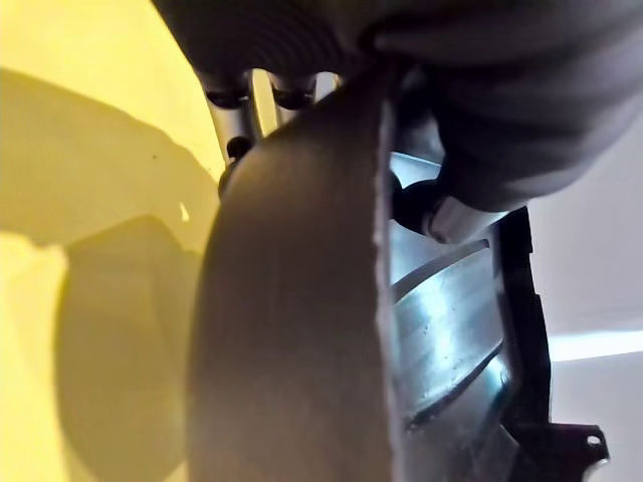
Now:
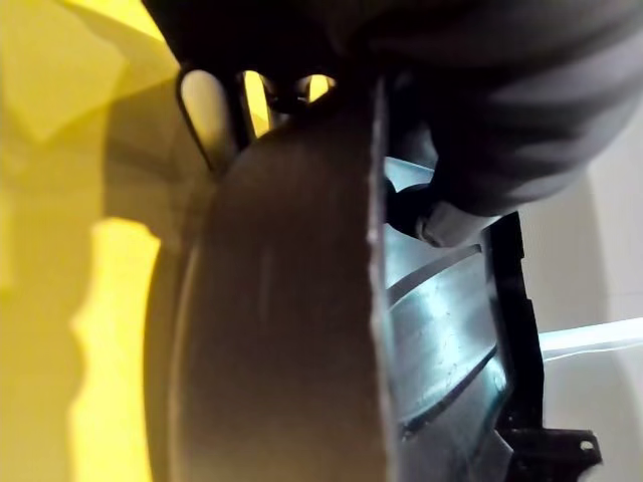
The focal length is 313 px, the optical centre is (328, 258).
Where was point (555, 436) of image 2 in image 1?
on the gripper
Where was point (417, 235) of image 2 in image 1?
on the gripper
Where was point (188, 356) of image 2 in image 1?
on the gripper
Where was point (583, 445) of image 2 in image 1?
on the gripper
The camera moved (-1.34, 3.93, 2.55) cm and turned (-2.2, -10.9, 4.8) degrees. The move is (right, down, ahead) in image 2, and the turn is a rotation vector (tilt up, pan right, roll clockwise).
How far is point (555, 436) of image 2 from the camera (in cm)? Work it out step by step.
In image 1: it moves with the camera, so can't triangulate
Depth ~ 15.2 cm
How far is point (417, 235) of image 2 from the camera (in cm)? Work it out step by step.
In image 1: it moves with the camera, so can't triangulate
Depth ~ 9.9 cm
